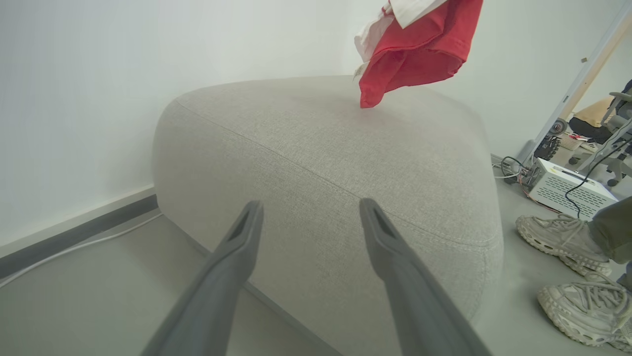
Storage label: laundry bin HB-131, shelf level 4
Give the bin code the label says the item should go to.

HB-131

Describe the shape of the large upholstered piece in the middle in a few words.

Low block with rounded corners

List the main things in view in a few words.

Grey ottoman, red and white cloth, shoes, white vented box, cables, gripper fingers

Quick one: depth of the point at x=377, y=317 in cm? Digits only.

27.5

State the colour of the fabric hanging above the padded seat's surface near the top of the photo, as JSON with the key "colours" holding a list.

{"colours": ["red", "white"]}

